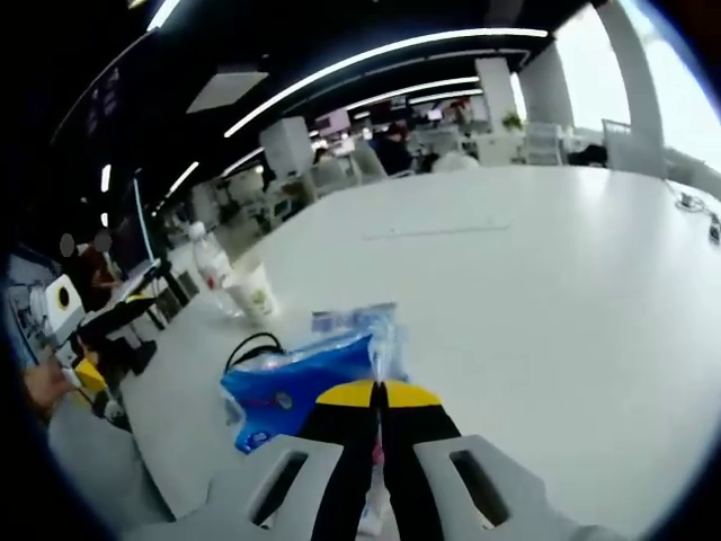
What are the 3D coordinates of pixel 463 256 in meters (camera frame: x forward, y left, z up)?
(0.337, -0.134, 0.028)

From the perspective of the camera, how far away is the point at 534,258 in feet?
0.920

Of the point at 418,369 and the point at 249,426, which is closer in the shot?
the point at 249,426

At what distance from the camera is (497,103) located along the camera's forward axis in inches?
143.61

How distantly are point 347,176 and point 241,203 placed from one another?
147.82 inches

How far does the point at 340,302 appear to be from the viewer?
32.7 centimetres

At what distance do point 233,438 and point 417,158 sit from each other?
268.5 cm

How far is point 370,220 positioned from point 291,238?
0.802 feet

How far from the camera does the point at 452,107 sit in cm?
429.9

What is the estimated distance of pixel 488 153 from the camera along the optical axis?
2.385m

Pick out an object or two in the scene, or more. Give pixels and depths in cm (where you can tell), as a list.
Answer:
- paler flat pack [359, 321]: 24.4 cm
- blue pack [288, 384]
- cable coil [250, 344]

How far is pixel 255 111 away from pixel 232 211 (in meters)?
2.516

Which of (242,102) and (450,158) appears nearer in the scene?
(450,158)

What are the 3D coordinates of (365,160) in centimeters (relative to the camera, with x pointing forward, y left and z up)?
(230.3, 8.0, 120.5)

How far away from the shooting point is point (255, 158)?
4.967 m

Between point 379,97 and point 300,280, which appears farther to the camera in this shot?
point 379,97

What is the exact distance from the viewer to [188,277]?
5.121 feet

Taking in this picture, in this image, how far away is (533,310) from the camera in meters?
0.212
